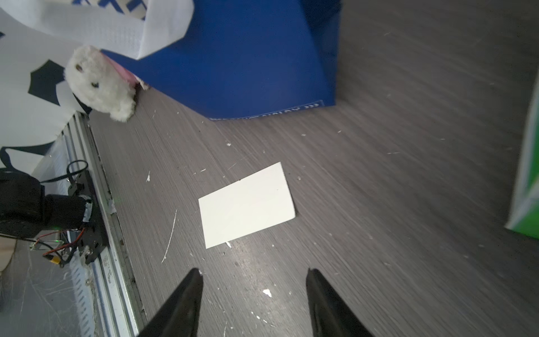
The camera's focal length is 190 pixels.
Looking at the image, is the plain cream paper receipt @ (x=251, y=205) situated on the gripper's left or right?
Left.

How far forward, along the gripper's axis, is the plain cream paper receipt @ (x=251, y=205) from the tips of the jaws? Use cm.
Approx. 14.3 centimeters.

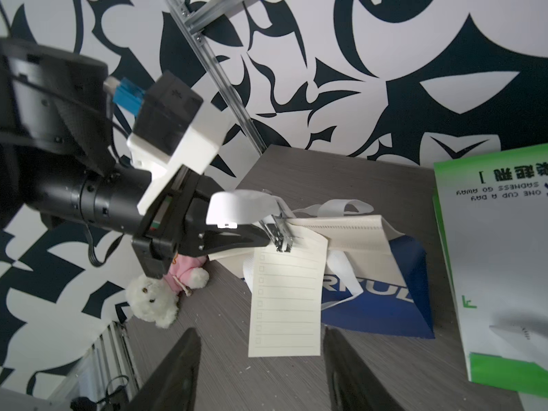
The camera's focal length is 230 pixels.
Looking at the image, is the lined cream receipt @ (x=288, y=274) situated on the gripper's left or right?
Right.

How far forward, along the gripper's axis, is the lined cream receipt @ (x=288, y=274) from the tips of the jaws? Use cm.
Approx. 10.8 centimeters.

